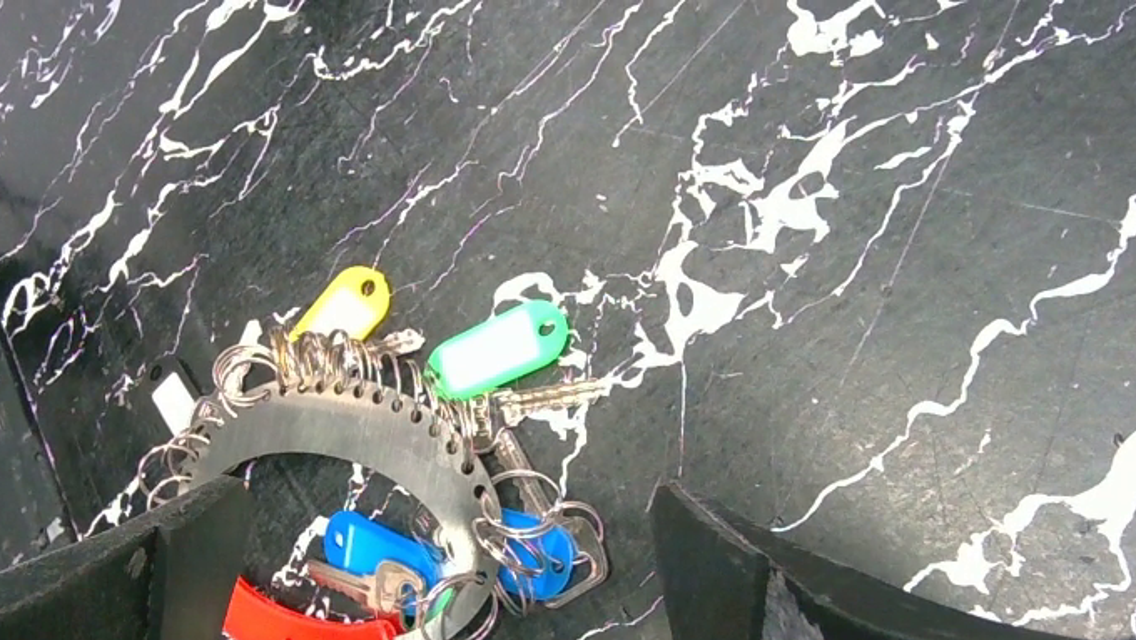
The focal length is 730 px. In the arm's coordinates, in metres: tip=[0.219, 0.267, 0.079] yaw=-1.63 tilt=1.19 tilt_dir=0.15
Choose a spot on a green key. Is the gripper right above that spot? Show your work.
Green key: at (515, 343)
Spot straight below the gripper: (548, 520)
Error right in the picture ≈ -0.011 m
Error up in the picture ≈ 0.054 m
Picture right, in the arm's axes = (cos(yaw), sin(yaw)) = (cos(-1.63), sin(-1.63)) = (-0.059, -0.998)
Picture up, in the arm's axes = (-sin(yaw), cos(yaw)) = (0.998, -0.059)
Move = error right × picture right + error up × picture up = -0.011 × (-0.059, -0.998) + 0.054 × (0.998, -0.059) = (0.055, 0.008) m
Target = tip + move = (0.219, 0.267) + (0.055, 0.008) = (0.274, 0.275) m
Length of the move = √(0.055² + 0.008²) = 0.056 m
Lined up (within 0.02 m)? 0.056 ≥ 0.02, so no
